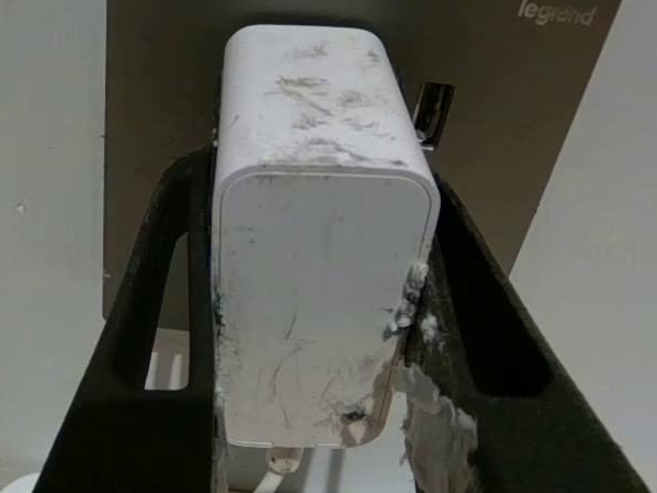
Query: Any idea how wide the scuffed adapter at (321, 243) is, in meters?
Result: about 0.031 m
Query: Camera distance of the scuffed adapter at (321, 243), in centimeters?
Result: about 10.0 cm
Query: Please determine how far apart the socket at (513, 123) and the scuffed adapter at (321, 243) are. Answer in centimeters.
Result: about 6.0 cm
